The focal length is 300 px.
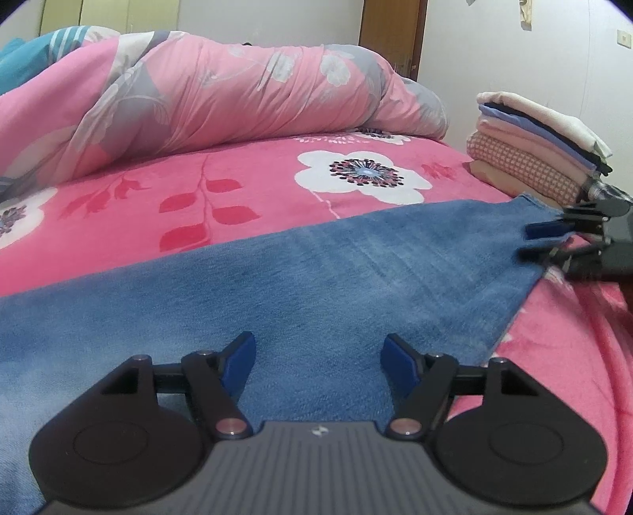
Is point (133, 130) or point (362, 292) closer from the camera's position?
point (362, 292)

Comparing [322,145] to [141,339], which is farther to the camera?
[322,145]

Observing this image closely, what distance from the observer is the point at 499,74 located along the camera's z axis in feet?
3.763

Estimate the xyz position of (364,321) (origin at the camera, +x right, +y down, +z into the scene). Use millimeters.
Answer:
(28, 30, 174)

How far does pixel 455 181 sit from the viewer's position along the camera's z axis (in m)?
0.524

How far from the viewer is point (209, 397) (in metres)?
0.071

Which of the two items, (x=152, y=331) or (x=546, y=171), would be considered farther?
(x=546, y=171)

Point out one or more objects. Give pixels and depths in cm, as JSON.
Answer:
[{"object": "blue denim garment", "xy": [317, 285], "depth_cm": 19.6}, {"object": "pink flowered sheet", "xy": [237, 186], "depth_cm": 36.9}, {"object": "rolled pink quilt", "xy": [218, 99], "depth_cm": 43.6}]

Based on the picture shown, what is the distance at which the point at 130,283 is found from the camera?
0.553 ft

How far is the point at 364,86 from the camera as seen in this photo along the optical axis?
0.660 m

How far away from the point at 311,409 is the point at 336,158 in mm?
469

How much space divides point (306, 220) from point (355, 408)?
21.6 cm

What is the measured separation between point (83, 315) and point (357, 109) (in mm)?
754

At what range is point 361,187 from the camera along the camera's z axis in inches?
15.83

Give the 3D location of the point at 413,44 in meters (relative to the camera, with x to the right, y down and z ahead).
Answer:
(0.684, -1.631, 1.584)

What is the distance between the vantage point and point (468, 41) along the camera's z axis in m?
1.225

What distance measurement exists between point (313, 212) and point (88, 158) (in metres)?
0.402

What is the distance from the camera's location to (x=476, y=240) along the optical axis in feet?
0.918
